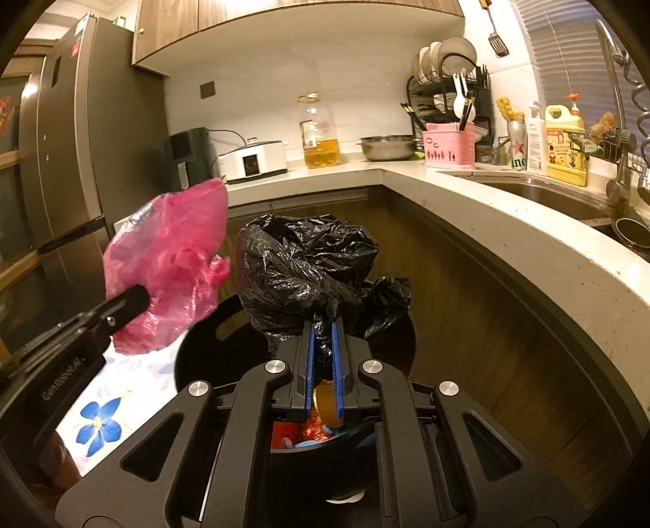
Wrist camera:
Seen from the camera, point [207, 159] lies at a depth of 100.3cm.
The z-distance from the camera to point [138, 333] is 12.3cm.
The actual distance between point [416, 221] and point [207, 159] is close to 96.7cm.
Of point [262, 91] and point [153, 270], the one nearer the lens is point [153, 270].
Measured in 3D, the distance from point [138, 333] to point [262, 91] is 128.6cm.
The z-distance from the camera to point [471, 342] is 31.1cm.
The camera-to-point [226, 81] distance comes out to 98.5cm.
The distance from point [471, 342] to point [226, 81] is 145.5cm.
